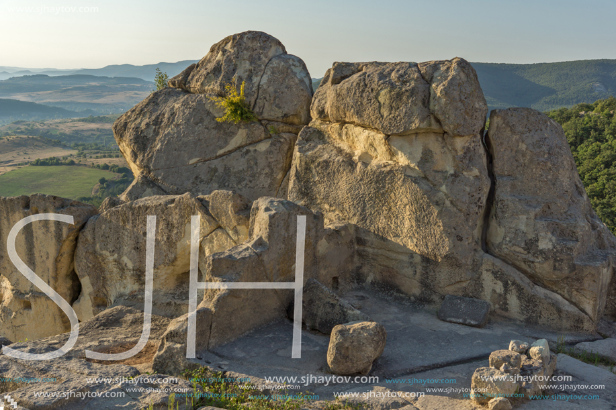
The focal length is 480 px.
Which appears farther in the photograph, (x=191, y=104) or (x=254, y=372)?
(x=191, y=104)

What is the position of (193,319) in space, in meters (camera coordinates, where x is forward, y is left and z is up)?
(5.58, 1.35, -1.35)

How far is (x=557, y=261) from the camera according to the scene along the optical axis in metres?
6.89

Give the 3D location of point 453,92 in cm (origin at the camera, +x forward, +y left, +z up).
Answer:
(705, -215, 167)

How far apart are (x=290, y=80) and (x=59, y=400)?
7298mm

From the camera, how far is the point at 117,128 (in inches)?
432

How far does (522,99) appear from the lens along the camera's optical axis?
71188 mm

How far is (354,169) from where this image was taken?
815 centimetres

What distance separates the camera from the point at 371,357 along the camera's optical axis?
5.19 meters

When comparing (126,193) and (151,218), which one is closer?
(151,218)

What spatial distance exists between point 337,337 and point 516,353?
1.87 meters

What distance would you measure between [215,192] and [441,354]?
422cm

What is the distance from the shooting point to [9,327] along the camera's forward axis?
985 cm

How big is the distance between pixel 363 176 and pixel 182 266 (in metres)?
3.48

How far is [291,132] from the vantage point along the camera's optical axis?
9938 millimetres

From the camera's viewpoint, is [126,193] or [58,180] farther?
[58,180]

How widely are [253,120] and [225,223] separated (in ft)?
10.2

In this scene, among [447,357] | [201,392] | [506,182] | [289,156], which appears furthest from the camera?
[289,156]

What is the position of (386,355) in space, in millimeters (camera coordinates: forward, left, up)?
(5785, -954, -1835)

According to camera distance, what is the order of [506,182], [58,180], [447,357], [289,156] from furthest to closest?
[58,180]
[289,156]
[506,182]
[447,357]

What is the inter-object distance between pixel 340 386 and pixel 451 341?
1974 mm

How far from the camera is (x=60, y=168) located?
7244 cm

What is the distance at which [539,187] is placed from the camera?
7.31 m
